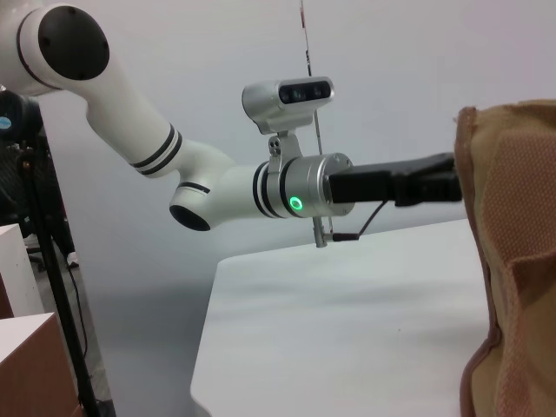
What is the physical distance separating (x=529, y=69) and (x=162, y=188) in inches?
23.58

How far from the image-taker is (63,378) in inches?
59.69

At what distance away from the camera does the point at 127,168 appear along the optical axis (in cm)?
81.9

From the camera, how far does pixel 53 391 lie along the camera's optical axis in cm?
143.7

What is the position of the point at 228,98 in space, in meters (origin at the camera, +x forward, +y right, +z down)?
(0.819, -0.086, -0.173)

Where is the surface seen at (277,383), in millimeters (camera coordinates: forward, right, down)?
(447, -5, 147)

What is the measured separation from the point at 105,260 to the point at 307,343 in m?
0.46

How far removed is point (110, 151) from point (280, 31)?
31.7 centimetres

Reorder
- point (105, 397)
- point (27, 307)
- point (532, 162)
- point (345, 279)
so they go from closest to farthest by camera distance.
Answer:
point (532, 162) → point (345, 279) → point (105, 397) → point (27, 307)

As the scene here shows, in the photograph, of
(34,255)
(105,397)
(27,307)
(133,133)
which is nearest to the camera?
(133,133)

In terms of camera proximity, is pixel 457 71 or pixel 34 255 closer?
pixel 457 71

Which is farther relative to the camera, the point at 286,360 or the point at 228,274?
the point at 228,274

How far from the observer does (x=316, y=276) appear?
2.265ft

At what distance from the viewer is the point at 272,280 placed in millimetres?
701

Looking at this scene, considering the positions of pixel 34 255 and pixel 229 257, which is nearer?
pixel 229 257

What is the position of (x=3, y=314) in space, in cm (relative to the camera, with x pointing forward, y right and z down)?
(252.3, -133.0, 49.6)

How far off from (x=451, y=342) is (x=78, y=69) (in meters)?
0.42

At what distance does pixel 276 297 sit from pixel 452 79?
449 millimetres

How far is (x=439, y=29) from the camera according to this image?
0.81 m

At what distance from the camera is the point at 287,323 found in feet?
1.84

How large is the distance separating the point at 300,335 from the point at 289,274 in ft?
0.61

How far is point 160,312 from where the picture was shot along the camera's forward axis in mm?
872

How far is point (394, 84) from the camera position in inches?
32.35
